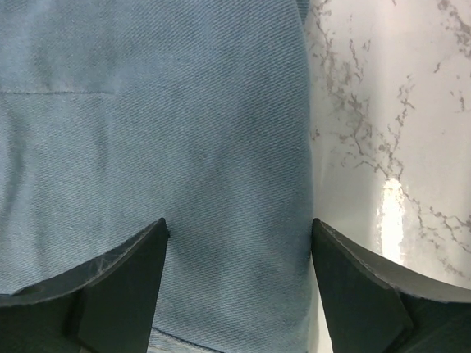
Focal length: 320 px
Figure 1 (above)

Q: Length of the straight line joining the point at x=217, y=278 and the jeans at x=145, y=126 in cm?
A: about 8cm
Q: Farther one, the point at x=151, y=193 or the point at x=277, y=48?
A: the point at x=151, y=193
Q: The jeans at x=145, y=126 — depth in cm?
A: about 14cm
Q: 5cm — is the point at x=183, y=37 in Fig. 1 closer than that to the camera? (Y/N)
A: N
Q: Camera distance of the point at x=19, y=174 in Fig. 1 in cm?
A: about 15cm
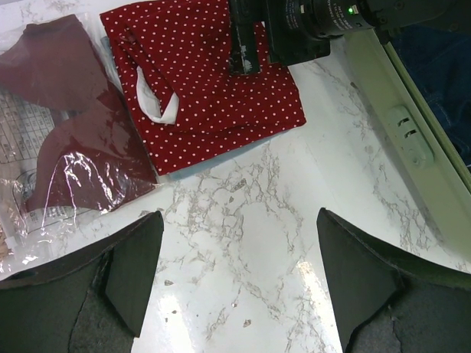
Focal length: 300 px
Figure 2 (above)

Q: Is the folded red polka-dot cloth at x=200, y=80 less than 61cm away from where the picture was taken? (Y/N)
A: Y
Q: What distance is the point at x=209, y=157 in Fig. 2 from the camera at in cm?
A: about 37cm
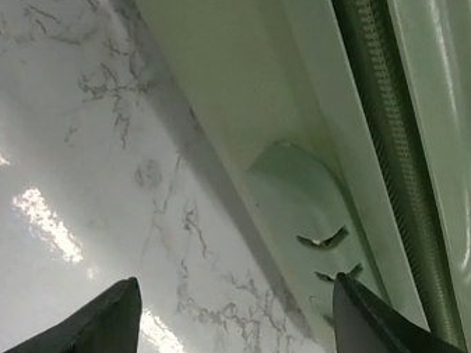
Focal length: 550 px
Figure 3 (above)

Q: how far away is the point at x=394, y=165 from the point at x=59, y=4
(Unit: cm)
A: about 12cm
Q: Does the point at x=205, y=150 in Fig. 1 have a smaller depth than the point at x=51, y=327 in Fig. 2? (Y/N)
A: N
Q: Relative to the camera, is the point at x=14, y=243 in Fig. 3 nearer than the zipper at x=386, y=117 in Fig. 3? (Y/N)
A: N
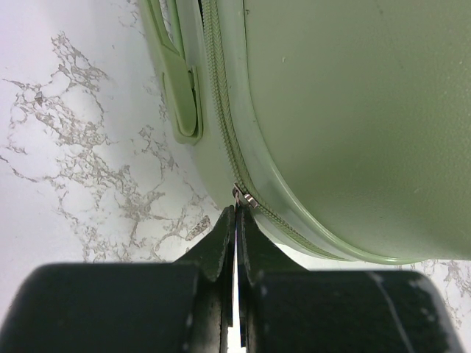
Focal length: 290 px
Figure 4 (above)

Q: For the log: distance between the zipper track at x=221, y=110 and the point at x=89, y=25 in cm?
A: about 18cm
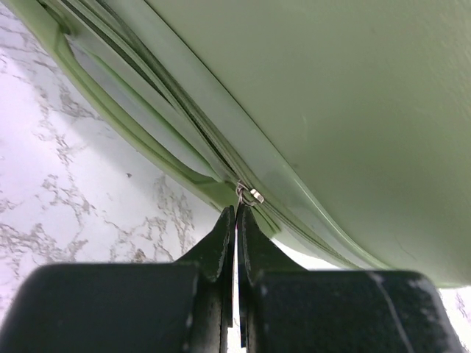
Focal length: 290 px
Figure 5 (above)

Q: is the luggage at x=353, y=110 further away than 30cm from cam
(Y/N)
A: N
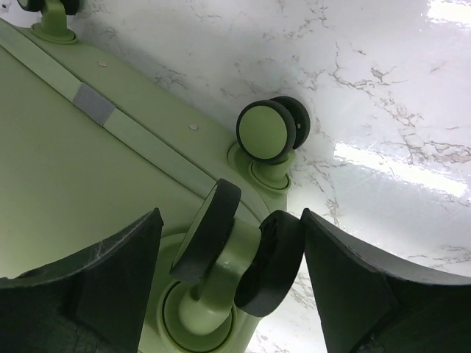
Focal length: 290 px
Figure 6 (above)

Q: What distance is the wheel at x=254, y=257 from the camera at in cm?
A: about 14cm
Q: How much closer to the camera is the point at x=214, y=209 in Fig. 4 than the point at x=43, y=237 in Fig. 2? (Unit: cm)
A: 11cm
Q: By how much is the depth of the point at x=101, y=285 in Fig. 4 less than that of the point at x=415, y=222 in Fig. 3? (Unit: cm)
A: 11cm
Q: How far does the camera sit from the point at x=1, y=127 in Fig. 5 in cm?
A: about 22cm
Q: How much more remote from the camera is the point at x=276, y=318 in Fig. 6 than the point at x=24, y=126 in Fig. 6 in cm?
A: about 25cm
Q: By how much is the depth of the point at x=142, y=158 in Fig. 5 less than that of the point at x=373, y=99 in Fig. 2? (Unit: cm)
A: 16cm
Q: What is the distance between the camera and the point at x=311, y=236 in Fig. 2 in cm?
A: about 38cm
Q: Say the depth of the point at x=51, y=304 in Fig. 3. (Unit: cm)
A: about 19cm
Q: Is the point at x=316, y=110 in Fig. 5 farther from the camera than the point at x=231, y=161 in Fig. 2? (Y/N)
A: N
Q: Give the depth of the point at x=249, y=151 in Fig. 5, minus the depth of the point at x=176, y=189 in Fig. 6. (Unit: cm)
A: -7cm
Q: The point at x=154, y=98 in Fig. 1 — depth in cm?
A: about 14cm
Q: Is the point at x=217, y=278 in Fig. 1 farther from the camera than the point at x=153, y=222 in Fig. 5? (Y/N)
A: N
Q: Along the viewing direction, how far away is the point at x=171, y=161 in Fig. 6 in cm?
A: about 21cm
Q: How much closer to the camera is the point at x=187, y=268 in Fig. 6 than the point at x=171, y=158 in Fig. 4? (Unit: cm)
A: 11cm
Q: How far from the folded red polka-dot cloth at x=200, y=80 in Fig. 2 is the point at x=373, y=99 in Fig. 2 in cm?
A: about 23cm
